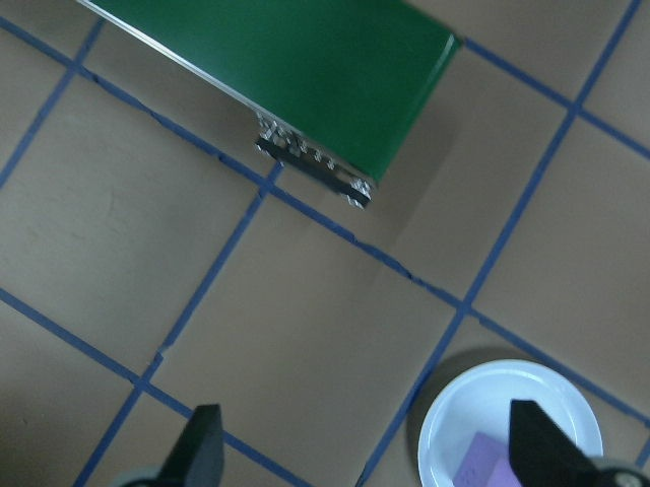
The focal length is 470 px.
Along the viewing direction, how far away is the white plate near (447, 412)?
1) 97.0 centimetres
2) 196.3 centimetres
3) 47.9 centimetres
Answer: 3
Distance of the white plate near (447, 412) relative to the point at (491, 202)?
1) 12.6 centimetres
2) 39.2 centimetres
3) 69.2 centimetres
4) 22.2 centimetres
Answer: 4
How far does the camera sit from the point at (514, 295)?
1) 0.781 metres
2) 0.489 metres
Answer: 2
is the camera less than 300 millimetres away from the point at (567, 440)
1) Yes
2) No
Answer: 1
